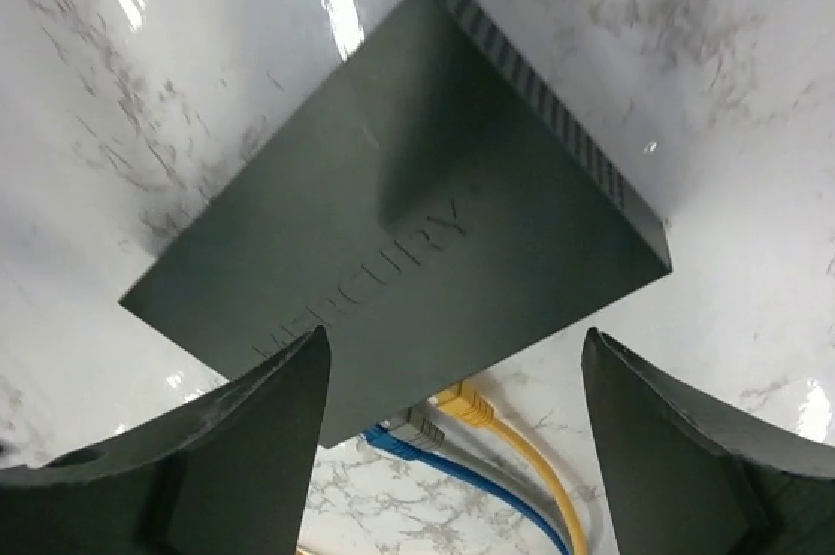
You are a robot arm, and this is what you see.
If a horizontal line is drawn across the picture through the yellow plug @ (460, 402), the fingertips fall above it.
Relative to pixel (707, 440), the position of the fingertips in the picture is higher.
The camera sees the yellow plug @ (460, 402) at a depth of 224 mm.
